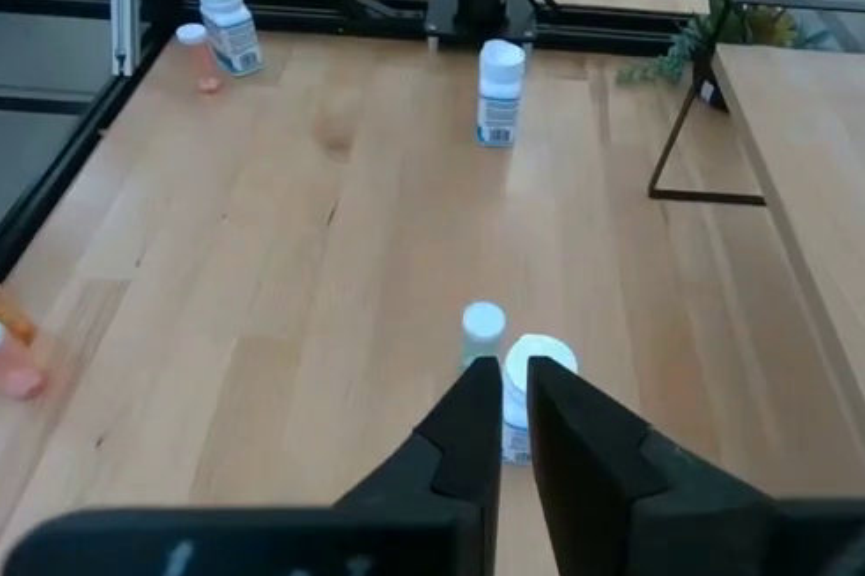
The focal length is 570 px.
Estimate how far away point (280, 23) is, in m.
0.659
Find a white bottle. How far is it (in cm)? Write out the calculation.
Position in the image: (226, 14)
Edges: (209, 32), (250, 18)
Size in pixels = sqrt((250 - 209)^2 + (32 - 18)^2) = 43 px
True size: about 4.4 cm
Distance = focal length * true size / size in pixels = 570 * 4.4 / 43 = 58.3 cm
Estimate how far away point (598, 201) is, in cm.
51.0
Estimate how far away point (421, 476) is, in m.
0.062
